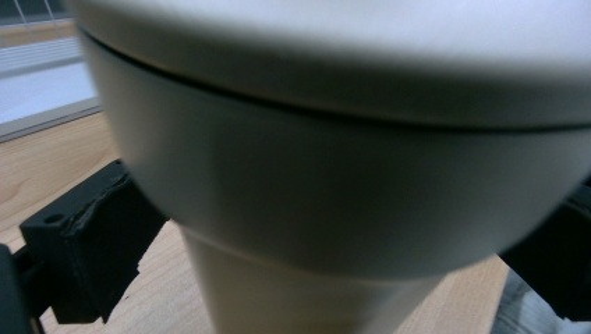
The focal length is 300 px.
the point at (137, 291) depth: 5.8 in
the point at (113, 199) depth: 2.5 in
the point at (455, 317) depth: 6.0 in
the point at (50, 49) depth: 12.3 in
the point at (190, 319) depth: 5.5 in
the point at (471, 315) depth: 6.1 in
